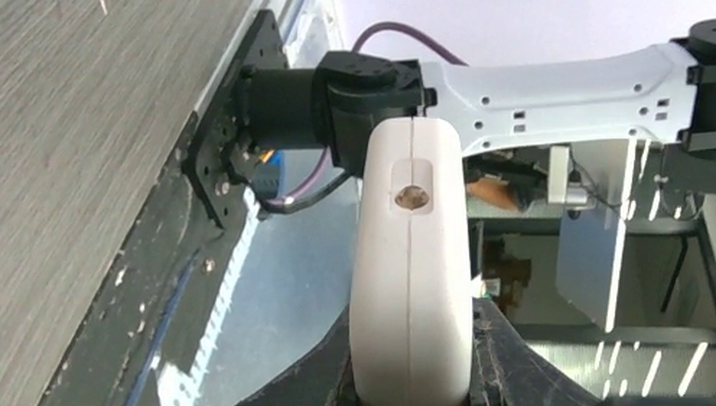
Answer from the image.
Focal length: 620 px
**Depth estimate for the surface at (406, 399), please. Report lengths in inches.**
Approximately 3.2 in.

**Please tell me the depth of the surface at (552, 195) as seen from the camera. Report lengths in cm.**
Approximately 100.1 cm.

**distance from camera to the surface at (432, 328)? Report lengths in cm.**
Approximately 8.0 cm.

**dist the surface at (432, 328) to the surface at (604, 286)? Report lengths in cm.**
Approximately 102.9 cm.

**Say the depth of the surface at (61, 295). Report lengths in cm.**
Approximately 31.2 cm.

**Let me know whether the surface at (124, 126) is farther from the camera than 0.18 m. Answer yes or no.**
Yes.

